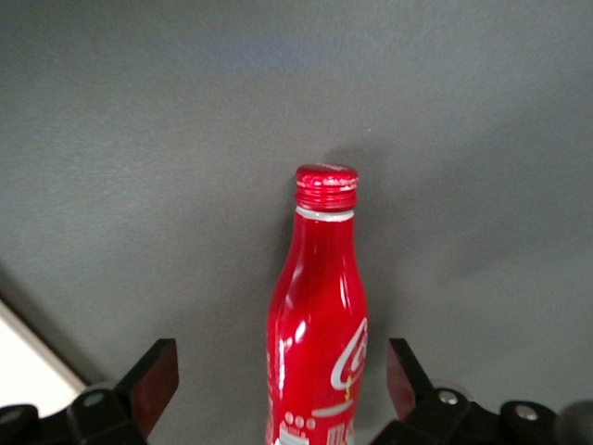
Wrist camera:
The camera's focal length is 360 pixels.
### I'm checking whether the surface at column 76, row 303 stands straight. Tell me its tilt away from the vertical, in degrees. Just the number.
90

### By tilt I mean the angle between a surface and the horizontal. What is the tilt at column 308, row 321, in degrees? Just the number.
22

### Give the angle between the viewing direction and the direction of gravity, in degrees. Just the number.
17

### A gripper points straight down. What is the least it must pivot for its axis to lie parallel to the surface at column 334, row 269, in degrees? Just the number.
70

